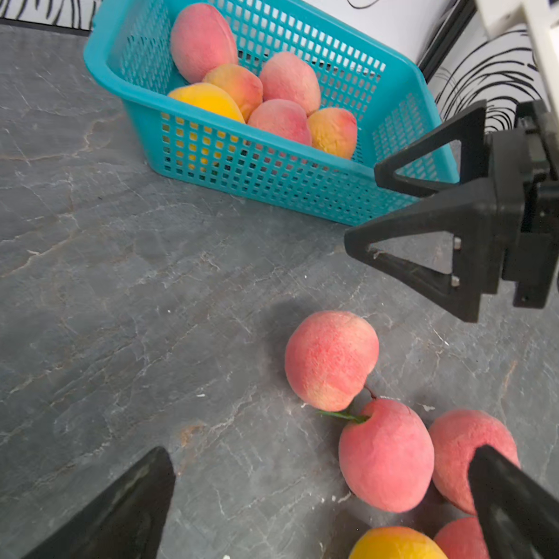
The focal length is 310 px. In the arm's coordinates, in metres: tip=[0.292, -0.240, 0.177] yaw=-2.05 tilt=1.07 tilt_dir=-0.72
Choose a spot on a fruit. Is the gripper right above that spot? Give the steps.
Fruit: at (386, 451)
Where the gripper would land: (224, 476)
Gap right in the picture ≈ 0.100 m
Gap up in the picture ≈ 0.015 m
Picture right, in the arm's axes = (cos(yaw), sin(yaw)) = (cos(-2.05), sin(-2.05)) = (-0.461, -0.887)
Picture up, in the arm's axes = (-sin(yaw), cos(yaw)) = (0.887, -0.461)
Move = gap right × picture right + gap up × picture up = 0.100 × (-0.461, -0.887) + 0.015 × (0.887, -0.461) = (-0.033, -0.096) m
Target = tip + move = (0.292, -0.240) + (-0.033, -0.096) = (0.259, -0.336) m
Length of the move = √((-0.033)² + (-0.096)²) = 0.102 m
Lined up (within 0.02 m)? 0.102 ≥ 0.02, so no
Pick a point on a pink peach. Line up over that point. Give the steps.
Pink peach: at (290, 80)
Where the gripper would land: (224, 476)
Gap right in the picture ≈ 0.005 m
Gap up in the picture ≈ 0.382 m
Picture right, in the arm's axes = (cos(yaw), sin(yaw)) = (cos(-2.05), sin(-2.05)) = (-0.461, -0.887)
Picture up, in the arm's axes = (-sin(yaw), cos(yaw)) = (0.887, -0.461)
Move = gap right × picture right + gap up × picture up = 0.005 × (-0.461, -0.887) + 0.382 × (0.887, -0.461) = (0.337, -0.181) m
Target = tip + move = (0.292, -0.240) + (0.337, -0.181) = (0.629, -0.421) m
Length of the move = √(0.337² + (-0.181)²) = 0.383 m
Lined up before the move (within 0.02 m)? 0.383 ≥ 0.02, so no
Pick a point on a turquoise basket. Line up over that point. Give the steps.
Turquoise basket: at (206, 150)
Where the gripper would land: (224, 476)
Gap right in the picture ≈ -0.064 m
Gap up in the picture ≈ 0.236 m
Picture right, in the arm's axes = (cos(yaw), sin(yaw)) = (cos(-2.05), sin(-2.05)) = (-0.461, -0.887)
Picture up, in the arm's axes = (-sin(yaw), cos(yaw)) = (0.887, -0.461)
Move = gap right × picture right + gap up × picture up = -0.064 × (-0.461, -0.887) + 0.236 × (0.887, -0.461) = (0.239, -0.052) m
Target = tip + move = (0.292, -0.240) + (0.239, -0.052) = (0.531, -0.292) m
Length of the move = √(0.239² + (-0.052)²) = 0.245 m
Lined up before the move (within 0.02 m)? 0.245 ≥ 0.02, so no
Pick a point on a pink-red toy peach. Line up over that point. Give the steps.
Pink-red toy peach: at (203, 41)
Where the gripper would land: (224, 476)
Gap right in the picture ≈ -0.095 m
Gap up in the picture ≈ 0.388 m
Picture right, in the arm's axes = (cos(yaw), sin(yaw)) = (cos(-2.05), sin(-2.05)) = (-0.461, -0.887)
Picture up, in the arm's axes = (-sin(yaw), cos(yaw)) = (0.887, -0.461)
Move = gap right × picture right + gap up × picture up = -0.095 × (-0.461, -0.887) + 0.388 × (0.887, -0.461) = (0.388, -0.095) m
Target = tip + move = (0.292, -0.240) + (0.388, -0.095) = (0.680, -0.335) m
Length of the move = √(0.388² + (-0.095)²) = 0.399 m
Lined up before the move (within 0.02 m)? 0.399 ≥ 0.02, so no
